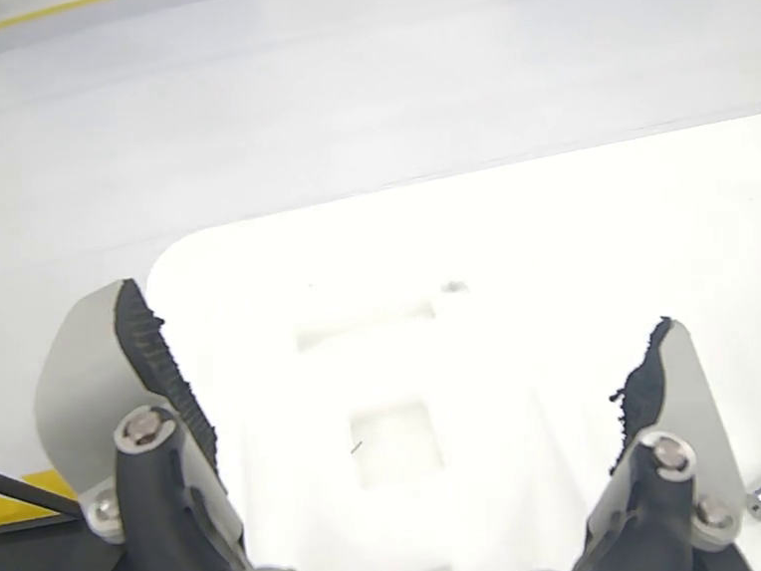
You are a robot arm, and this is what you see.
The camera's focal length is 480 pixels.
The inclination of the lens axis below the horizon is 54 degrees.
